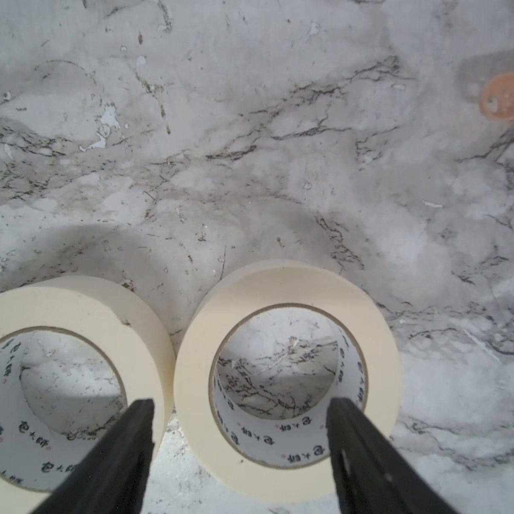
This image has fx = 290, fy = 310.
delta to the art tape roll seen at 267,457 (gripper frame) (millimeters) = 18 right, then 66 down, then 27 forward
